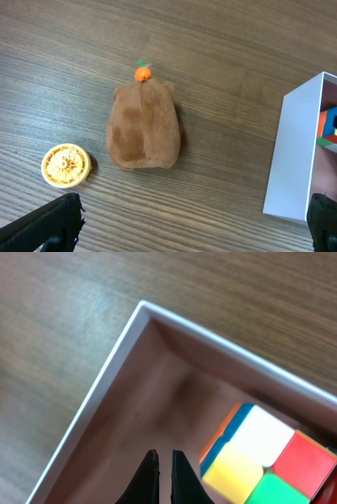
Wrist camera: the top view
Q1. How wide does the hand have to open to take the brown plush toy located at (143, 125)? A rough figure will do.
A1. 7cm

